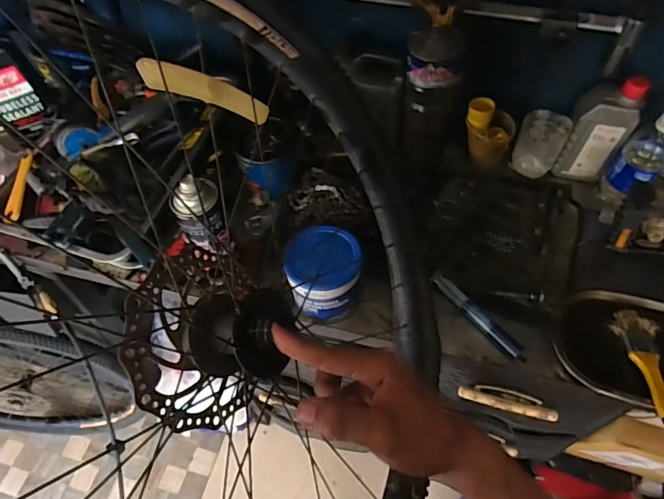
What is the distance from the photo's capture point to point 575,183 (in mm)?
788

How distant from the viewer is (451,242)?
0.695 metres

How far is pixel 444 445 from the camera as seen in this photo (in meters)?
0.298

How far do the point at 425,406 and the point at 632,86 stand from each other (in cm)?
59.0

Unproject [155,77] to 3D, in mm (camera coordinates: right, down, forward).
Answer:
(-128, -124, 328)

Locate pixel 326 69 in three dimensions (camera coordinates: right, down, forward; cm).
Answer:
(-0.6, -19.6, 49.3)

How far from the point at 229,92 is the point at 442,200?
1.494 feet

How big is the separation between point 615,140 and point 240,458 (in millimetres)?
1222

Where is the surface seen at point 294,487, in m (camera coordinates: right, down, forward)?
(-0.104, 0.670, 1.277)

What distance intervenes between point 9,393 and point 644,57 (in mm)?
1500

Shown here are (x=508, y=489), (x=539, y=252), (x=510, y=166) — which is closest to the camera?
(x=508, y=489)

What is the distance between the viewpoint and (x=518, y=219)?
0.716 meters

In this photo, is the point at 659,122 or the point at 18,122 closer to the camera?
the point at 659,122

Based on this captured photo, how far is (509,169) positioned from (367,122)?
35.9 cm

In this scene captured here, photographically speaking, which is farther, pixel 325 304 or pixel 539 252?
pixel 539 252

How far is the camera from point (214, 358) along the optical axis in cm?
36.0

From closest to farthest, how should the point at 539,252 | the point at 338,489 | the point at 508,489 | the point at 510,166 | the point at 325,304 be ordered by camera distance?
1. the point at 508,489
2. the point at 325,304
3. the point at 539,252
4. the point at 510,166
5. the point at 338,489

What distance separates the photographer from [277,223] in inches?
29.68

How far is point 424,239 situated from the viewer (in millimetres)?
707

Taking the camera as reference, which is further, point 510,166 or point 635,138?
point 510,166

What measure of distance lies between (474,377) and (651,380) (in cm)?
22.7

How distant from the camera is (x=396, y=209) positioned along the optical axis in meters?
0.579

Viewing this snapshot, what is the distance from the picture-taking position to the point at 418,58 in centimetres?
62.0
